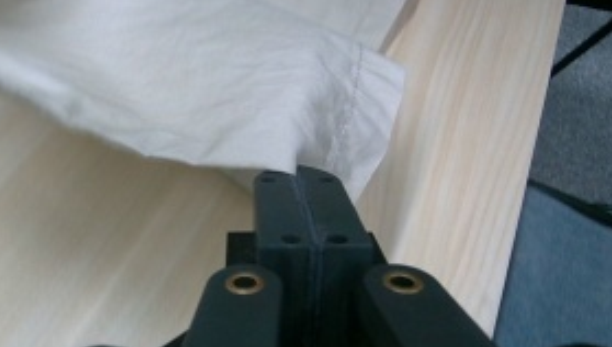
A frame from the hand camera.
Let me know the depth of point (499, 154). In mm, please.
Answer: It's roughly 217 mm from the lens.
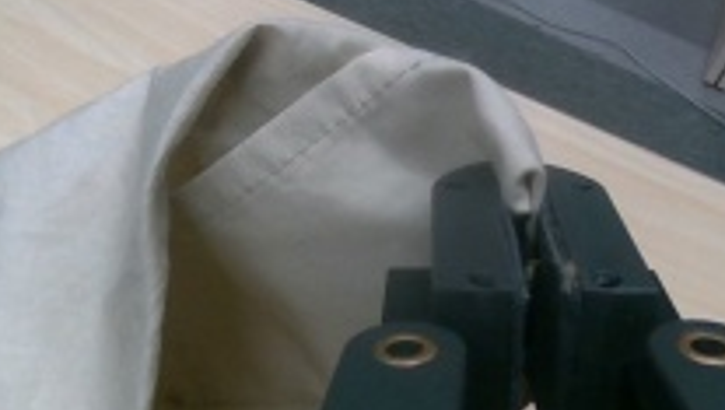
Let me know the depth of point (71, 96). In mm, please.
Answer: It's roughly 416 mm from the lens.
